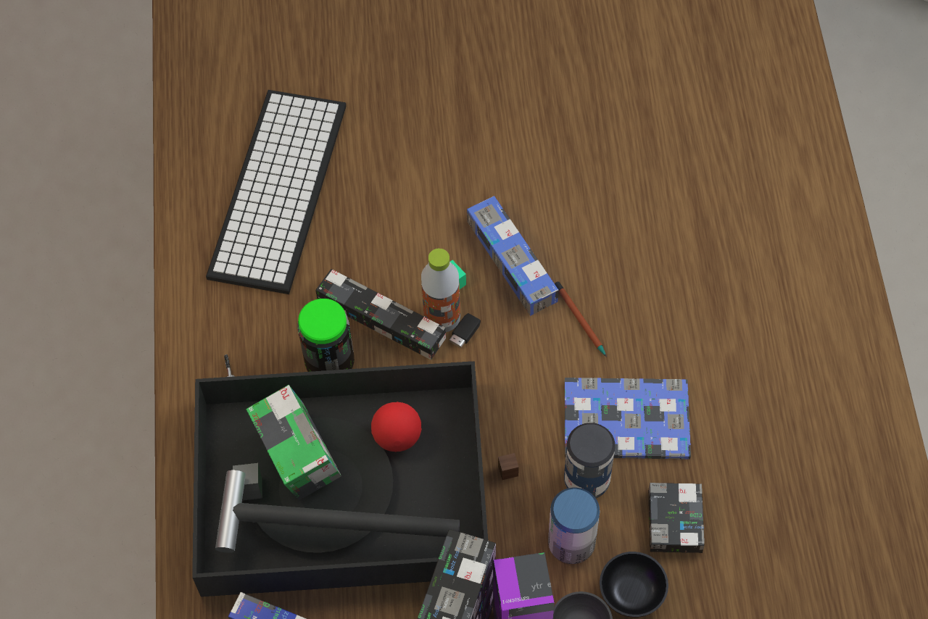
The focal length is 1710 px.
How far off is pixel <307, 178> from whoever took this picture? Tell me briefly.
In this image, the depth of pixel <307, 178> is roughly 8.8 ft.
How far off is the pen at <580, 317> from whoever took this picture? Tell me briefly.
In this image, the depth of the pen at <580, 317> is roughly 8.4 ft.
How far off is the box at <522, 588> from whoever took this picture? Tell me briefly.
In this image, the depth of the box at <522, 588> is roughly 7.1 ft.
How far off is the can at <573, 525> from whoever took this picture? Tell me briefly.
In this image, the depth of the can at <573, 525> is roughly 7.5 ft.
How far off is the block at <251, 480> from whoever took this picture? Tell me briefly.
In this image, the depth of the block at <251, 480> is roughly 7.8 ft.
